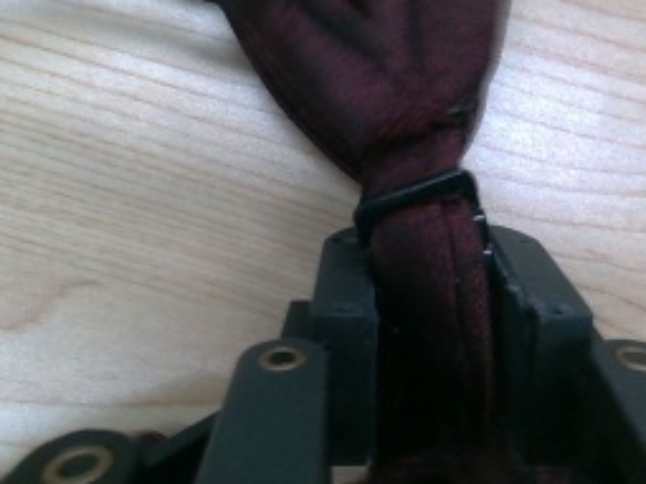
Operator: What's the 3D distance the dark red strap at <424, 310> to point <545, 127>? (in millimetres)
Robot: 51 millimetres
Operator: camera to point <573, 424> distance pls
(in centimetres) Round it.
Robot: 7 centimetres
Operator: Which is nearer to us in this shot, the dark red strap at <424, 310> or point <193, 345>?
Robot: The dark red strap at <424, 310>
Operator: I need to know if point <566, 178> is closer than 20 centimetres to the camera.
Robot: Yes
